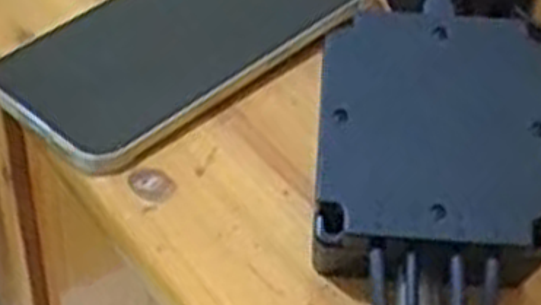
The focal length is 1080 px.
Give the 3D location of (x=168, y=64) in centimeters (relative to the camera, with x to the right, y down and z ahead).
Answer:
(-4.1, -3.6, 43.9)

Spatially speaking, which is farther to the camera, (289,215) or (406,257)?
(289,215)

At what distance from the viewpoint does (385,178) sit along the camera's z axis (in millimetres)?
335

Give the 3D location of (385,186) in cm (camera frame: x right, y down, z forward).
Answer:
(3.6, 1.0, 33.5)

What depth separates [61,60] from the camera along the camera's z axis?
0.441 metres

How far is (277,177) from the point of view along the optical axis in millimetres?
412

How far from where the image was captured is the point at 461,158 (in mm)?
339

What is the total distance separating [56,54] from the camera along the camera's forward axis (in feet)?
1.455

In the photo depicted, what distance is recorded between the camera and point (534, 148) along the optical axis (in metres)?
0.339

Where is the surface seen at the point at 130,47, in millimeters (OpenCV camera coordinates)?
(-58, -43, 445)

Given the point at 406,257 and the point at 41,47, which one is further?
the point at 41,47

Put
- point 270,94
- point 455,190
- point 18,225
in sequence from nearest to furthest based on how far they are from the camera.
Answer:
point 455,190
point 270,94
point 18,225

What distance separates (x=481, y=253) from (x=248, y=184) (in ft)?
0.341

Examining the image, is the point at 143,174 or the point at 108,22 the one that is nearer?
the point at 143,174

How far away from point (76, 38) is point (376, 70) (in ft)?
0.510

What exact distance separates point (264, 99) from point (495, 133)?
0.411ft

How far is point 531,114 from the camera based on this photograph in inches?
13.53

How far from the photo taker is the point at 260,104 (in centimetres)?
44.0

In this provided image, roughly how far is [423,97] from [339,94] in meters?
0.027

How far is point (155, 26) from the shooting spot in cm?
45.6

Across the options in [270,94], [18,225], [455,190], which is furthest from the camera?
[18,225]

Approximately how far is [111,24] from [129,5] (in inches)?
0.62

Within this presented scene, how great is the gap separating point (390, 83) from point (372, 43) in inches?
0.60
